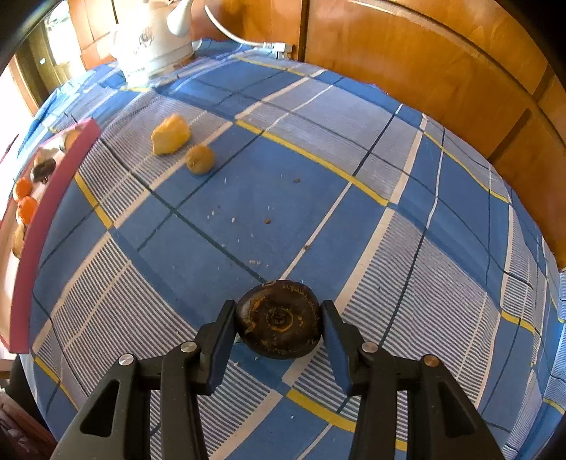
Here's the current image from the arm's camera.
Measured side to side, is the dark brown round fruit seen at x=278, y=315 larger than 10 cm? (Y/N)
N
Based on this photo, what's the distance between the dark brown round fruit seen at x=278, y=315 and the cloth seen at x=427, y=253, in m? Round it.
It's about 0.13 m.
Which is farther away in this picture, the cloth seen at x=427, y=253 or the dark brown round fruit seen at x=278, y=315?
Farther: the cloth
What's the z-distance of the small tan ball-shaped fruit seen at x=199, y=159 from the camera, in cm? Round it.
Estimated at 15 cm.
